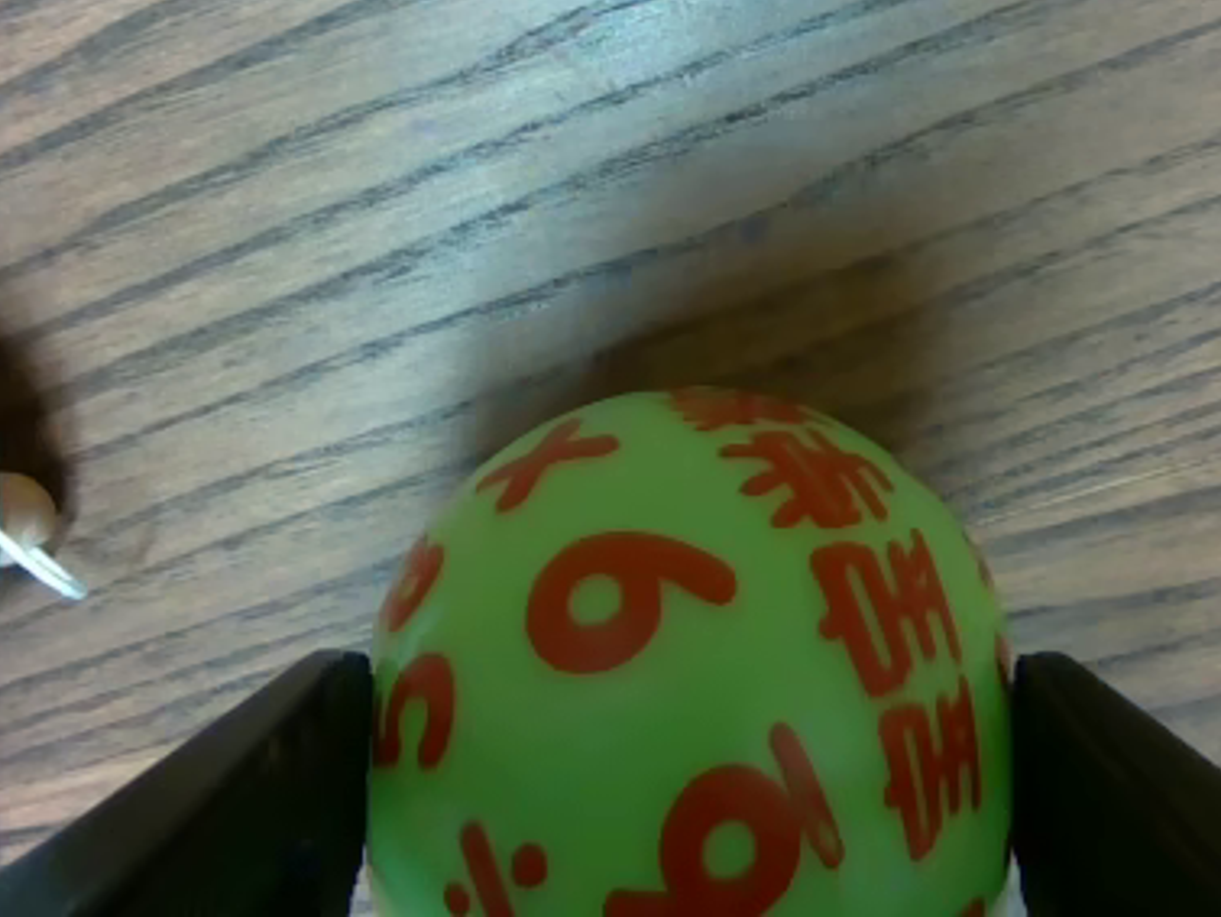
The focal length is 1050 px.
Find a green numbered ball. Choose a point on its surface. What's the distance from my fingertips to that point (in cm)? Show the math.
Where the fingertips would meet: pixel (671, 715), depth ~ 9.5 cm
Green numbered ball: pixel (694, 646), depth ~ 7.5 cm
Ahead = object depth - fingertip depth = 7.5 - 9.5 = -2.0 cm
Right of the fingertips ~ 0.2 cm
Down from the fingertips ~ -1.2 cm
Distance = sqrt(ahead**2 + right**2 + down**2) = sqrt((-2.0)**2 + 0.2**2 + (-1.2)**2) = 2.3 cm
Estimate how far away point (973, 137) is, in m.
0.13
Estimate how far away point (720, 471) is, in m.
0.09
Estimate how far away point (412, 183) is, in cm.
13.2
